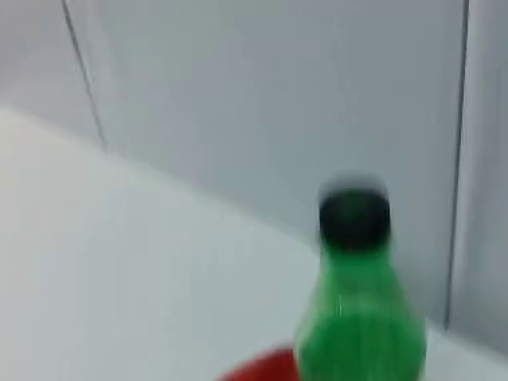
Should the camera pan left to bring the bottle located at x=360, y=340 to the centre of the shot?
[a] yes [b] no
[b]
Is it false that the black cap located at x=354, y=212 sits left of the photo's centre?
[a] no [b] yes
[b]
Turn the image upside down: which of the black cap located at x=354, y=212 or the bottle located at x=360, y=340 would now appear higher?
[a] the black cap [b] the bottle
[b]
